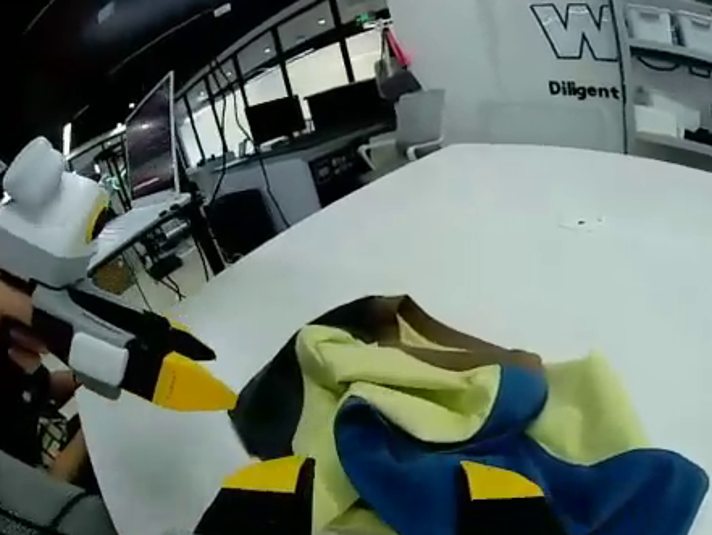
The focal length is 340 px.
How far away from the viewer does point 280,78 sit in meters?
3.94

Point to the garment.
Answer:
(470,429)

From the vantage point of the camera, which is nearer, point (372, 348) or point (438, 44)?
point (372, 348)

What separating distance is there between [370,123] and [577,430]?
2.69 m

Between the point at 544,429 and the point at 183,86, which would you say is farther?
the point at 183,86

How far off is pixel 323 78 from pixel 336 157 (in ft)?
6.72

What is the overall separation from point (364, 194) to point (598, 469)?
0.66 metres

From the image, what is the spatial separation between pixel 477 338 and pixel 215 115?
593.9cm

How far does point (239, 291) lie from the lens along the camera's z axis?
456 mm

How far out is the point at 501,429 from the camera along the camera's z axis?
154 mm

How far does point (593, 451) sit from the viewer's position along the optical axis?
0.14m

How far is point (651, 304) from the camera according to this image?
23.2cm

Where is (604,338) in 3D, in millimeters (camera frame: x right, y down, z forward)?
(203, 53, 220)

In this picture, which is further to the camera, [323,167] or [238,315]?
[323,167]

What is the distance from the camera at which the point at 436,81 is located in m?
2.28

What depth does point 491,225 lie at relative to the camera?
1.476ft

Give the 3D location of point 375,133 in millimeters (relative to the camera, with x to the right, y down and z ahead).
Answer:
(133, -1008, 2415)

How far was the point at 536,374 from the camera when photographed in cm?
18.4
